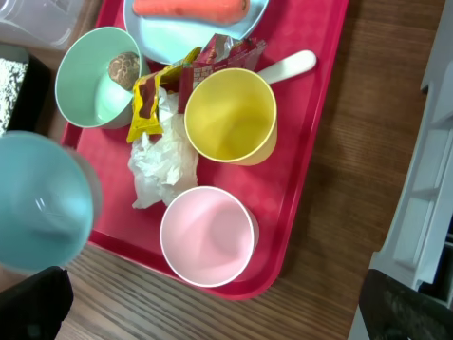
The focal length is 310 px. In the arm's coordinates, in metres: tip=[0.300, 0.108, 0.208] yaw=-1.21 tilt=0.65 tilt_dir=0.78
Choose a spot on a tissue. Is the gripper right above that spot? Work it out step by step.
Tissue: pixel (163, 160)
Going straight down, the gripper lands at: (278, 242)
Error right in the picture ≈ -0.100 m
Error up in the picture ≈ 0.074 m
Picture right, in the arm's axes = (cos(yaw), sin(yaw)) = (cos(-1.21), sin(-1.21)) = (0.353, -0.936)
Picture up, in the arm's axes = (-sin(yaw), cos(yaw)) = (0.936, 0.353)
Move = error right * picture right + error up * picture up = -0.100 * (0.353, -0.936) + 0.074 * (0.936, 0.353) = (0.034, 0.120) m
New position = tip + move = (0.300, 0.108) + (0.034, 0.120) = (0.334, 0.228) m
Distance to move = sqrt(0.034^2 + 0.120^2) = 0.125 m
Lined up (within 0.02 m)? 0.125 >= 0.02, so no
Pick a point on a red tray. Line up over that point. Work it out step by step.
Red tray: pixel (301, 25)
Going straight down, the gripper lands at: (278, 242)
Error right in the picture ≈ 0.030 m
Error up in the picture ≈ 0.223 m
Picture right, in the arm's axes = (cos(yaw), sin(yaw)) = (cos(-1.21), sin(-1.21)) = (0.353, -0.936)
Picture up, in the arm's axes = (-sin(yaw), cos(yaw)) = (0.936, 0.353)
Move = error right * picture right + error up * picture up = 0.030 * (0.353, -0.936) + 0.223 * (0.936, 0.353) = (0.219, 0.051) m
New position = tip + move = (0.300, 0.108) + (0.219, 0.051) = (0.519, 0.159) m
Distance to move = sqrt(0.219^2 + 0.051^2) = 0.225 m
Lined up already (within 0.02 m)? 0.225 >= 0.02, so no
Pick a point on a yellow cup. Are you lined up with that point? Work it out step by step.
Yellow cup: pixel (231, 108)
Going straight down, the gripper lands at: (278, 242)
Error right in the picture ≈ -0.038 m
Error up in the picture ≈ 0.124 m
Picture right, in the arm's axes = (cos(yaw), sin(yaw)) = (cos(-1.21), sin(-1.21)) = (0.353, -0.936)
Picture up, in the arm's axes = (-sin(yaw), cos(yaw)) = (0.936, 0.353)
Move = error right * picture right + error up * picture up = -0.038 * (0.353, -0.936) + 0.124 * (0.936, 0.353) = (0.103, 0.079) m
New position = tip + move = (0.300, 0.108) + (0.103, 0.079) = (0.403, 0.187) m
Distance to move = sqrt(0.103^2 + 0.079^2) = 0.130 m
Lined up (within 0.02 m)? 0.130 >= 0.02, so no
